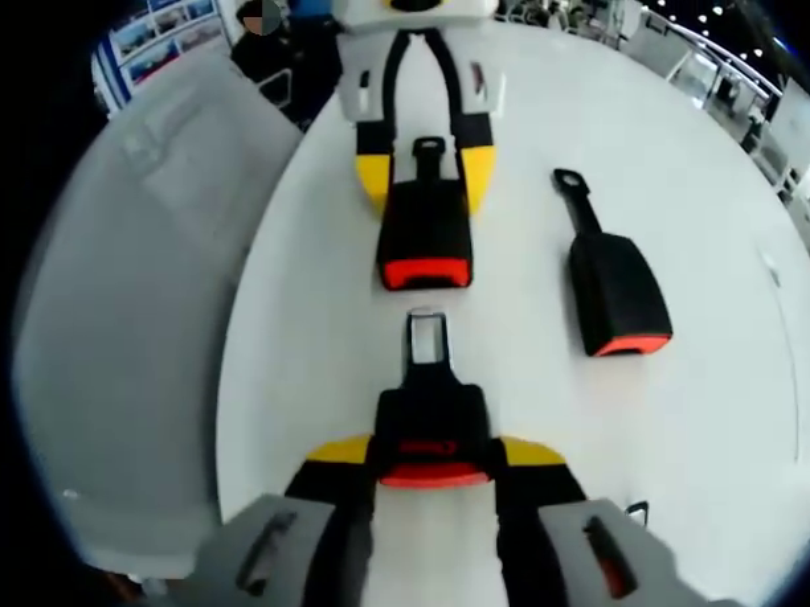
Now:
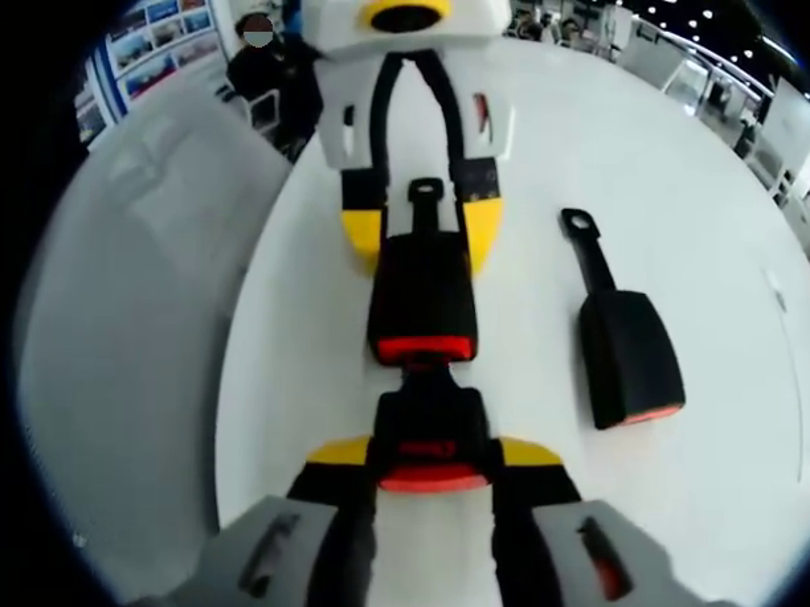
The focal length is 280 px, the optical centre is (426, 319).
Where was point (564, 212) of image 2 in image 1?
[556, 171]
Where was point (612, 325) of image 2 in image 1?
[597, 260]
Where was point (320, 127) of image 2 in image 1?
[340, 87]
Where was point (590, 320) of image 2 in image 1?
[579, 258]
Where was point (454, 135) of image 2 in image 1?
[454, 95]
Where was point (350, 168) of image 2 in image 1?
[364, 120]
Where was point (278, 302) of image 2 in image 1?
[290, 247]
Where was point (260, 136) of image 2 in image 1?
[275, 108]
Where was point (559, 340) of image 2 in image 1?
[550, 277]
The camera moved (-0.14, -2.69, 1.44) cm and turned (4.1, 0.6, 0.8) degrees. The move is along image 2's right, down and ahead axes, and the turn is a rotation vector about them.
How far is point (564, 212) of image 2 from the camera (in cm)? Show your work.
Match in image 1: (556, 171)
Lens distortion: too large to triangulate
Depth ≈ 18.0 cm
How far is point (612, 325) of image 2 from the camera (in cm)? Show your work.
Match in image 1: (597, 260)
Lens distortion: too large to triangulate
Depth ≈ 11.7 cm
